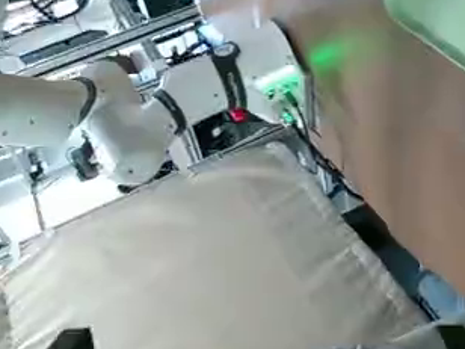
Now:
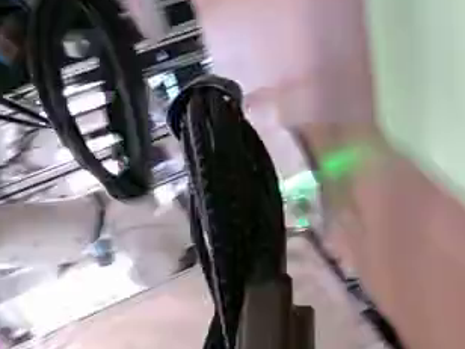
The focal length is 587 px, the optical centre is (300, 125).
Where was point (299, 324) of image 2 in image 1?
on the gripper
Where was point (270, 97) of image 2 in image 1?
out of view
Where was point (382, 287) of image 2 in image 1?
[371, 181]
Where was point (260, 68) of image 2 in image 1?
out of view
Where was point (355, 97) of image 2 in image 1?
out of view
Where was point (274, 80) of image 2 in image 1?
out of view
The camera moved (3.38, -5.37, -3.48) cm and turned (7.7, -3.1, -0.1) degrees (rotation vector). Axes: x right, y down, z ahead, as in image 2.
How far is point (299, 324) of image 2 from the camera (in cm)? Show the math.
Same point in image 1: it moves with the camera, so can't triangulate
Depth by eye ≈ 13.9 cm
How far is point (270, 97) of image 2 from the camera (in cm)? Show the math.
Same point in image 1: out of view, so can't triangulate
Depth by eye ≈ 123.3 cm
